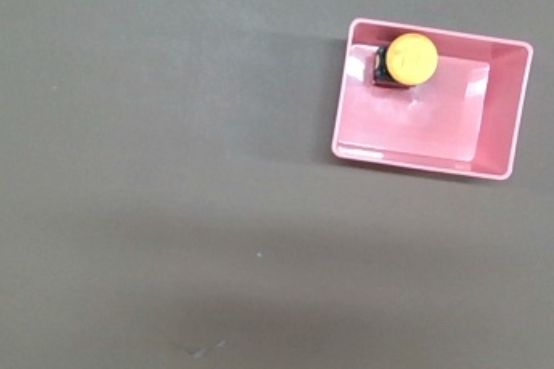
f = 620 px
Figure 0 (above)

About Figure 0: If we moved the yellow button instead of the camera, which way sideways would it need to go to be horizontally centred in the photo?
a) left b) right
a)
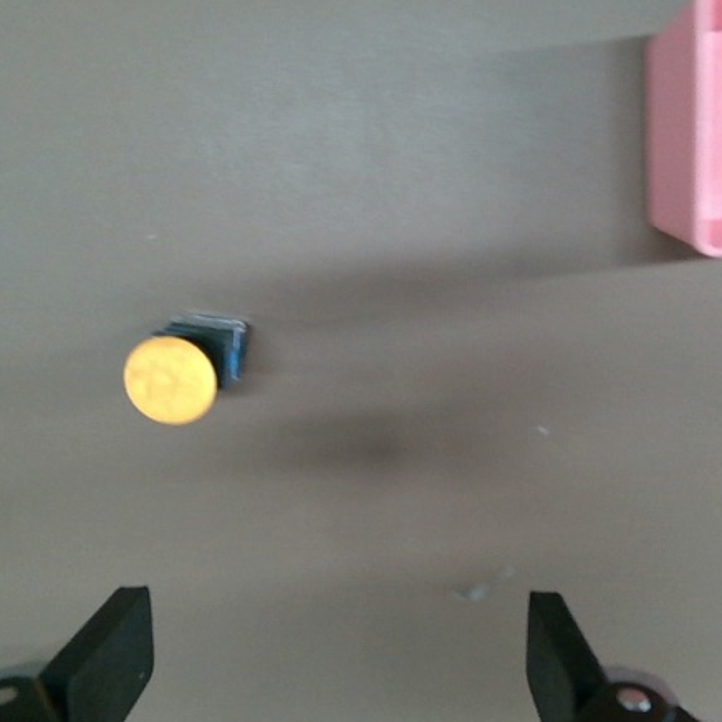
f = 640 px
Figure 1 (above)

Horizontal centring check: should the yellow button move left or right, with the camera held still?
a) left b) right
b)
